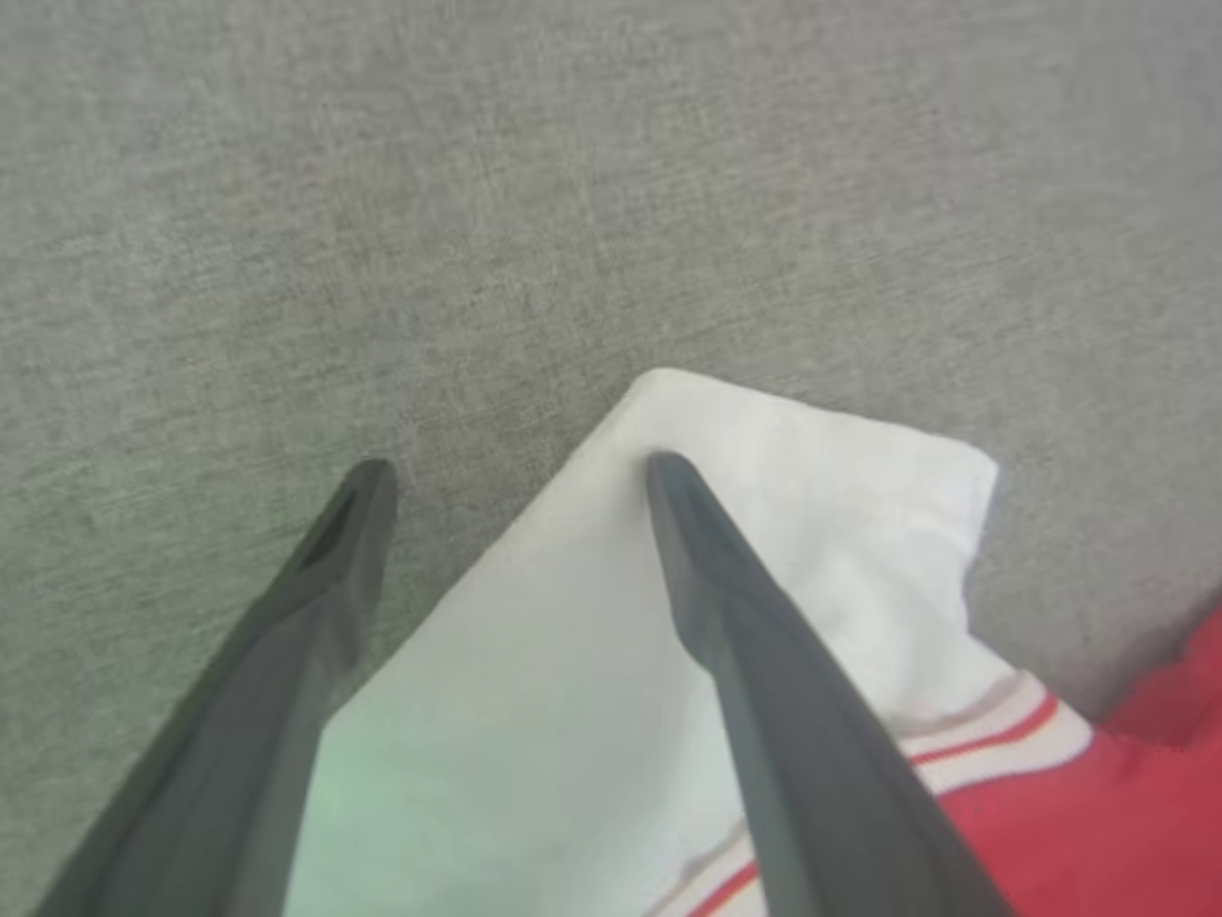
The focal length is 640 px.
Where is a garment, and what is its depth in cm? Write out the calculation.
Pixel: (524, 788)
Opposite edges: (536, 500), (730, 850)
Apparent size = √((730 − 536)² + (850 − 500)²) = 400 px
Actual size ≈ 7.9 cm
Depth = focal length × actual size / apparent size = 640 × 7.9 / 400 = 12.6 cm
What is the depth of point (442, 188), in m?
0.12
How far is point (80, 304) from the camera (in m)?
0.11
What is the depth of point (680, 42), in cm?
12.7
